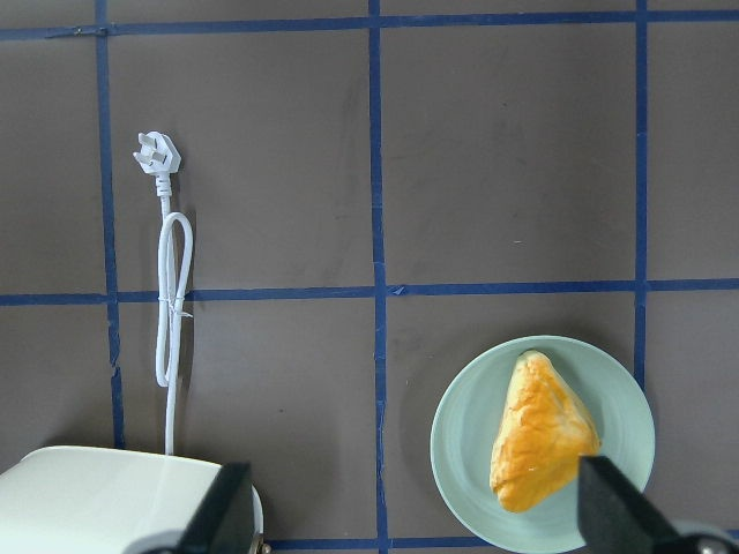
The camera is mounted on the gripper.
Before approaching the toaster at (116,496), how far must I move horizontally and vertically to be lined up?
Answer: 212 mm left and 141 mm down in the end effector's frame.
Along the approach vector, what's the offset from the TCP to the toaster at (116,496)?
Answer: The toaster at (116,496): 242 mm.
